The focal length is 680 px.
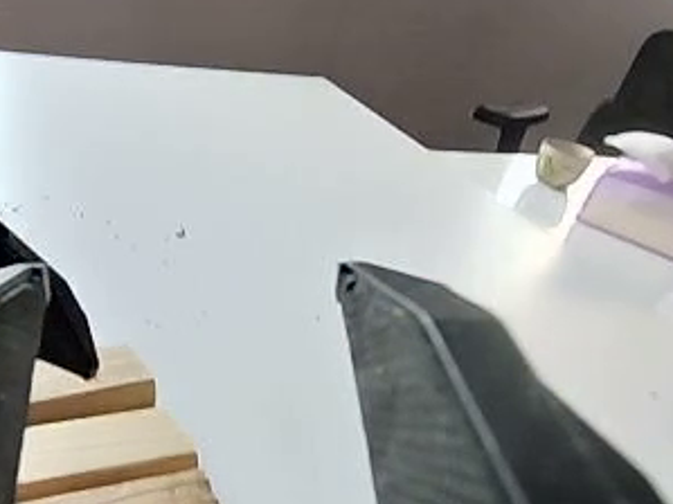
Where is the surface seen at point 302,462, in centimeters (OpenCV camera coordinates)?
(-1.7, 10.2, 33.3)

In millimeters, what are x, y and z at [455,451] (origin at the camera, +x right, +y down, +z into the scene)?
(11, 19, 69)

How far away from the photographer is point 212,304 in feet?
1.399

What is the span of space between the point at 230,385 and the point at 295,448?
51 mm

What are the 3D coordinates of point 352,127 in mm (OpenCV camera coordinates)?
(16, -144, 800)

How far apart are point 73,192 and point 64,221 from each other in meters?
0.047

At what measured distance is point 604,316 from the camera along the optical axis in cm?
54.8

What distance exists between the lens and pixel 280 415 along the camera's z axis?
357mm

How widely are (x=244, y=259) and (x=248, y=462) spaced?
0.624 ft

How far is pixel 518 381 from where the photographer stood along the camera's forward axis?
0.233 feet

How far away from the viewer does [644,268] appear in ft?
2.105

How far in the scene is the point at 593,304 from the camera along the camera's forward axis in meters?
0.559

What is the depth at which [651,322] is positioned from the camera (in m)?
0.560

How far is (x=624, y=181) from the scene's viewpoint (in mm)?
688

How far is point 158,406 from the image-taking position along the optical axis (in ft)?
1.109
